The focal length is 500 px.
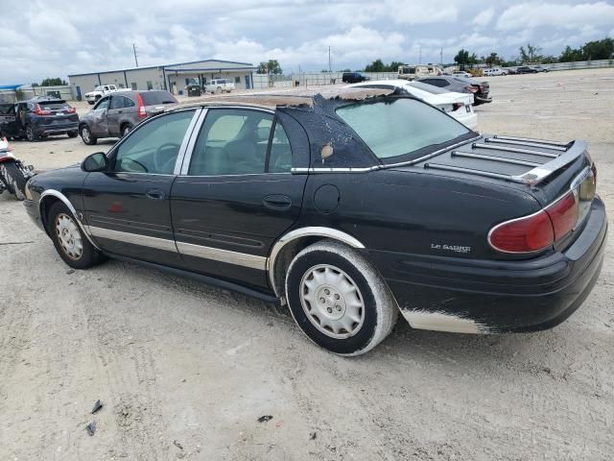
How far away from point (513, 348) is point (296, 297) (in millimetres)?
1413

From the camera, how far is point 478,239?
2473mm

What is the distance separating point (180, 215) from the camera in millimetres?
3676

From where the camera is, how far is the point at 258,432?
2607 millimetres

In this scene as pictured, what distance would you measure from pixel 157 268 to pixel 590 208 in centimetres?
325

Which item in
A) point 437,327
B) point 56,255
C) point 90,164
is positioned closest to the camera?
point 437,327

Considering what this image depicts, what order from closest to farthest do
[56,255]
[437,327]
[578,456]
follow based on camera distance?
1. [578,456]
2. [437,327]
3. [56,255]

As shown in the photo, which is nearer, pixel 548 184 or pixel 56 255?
pixel 548 184

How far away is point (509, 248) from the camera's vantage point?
2439 millimetres

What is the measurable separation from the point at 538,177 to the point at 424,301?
0.87m

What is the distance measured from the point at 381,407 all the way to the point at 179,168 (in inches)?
87.1

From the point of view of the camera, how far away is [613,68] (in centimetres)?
6012

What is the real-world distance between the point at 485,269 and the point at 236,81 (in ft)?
263

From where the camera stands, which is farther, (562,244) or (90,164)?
(90,164)

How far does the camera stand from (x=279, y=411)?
9.05ft

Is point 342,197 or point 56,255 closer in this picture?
point 342,197

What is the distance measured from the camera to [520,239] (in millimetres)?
2422

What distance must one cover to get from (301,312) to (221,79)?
75175mm

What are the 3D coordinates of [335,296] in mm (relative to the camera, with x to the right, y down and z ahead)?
(172, 399, 3037)

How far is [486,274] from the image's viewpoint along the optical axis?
2.47 m

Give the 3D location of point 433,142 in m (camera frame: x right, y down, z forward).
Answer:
(0.87, -0.61, 3.46)

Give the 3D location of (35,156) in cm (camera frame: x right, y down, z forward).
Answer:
(-774, -212, 1429)

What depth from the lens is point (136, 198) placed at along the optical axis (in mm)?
3965
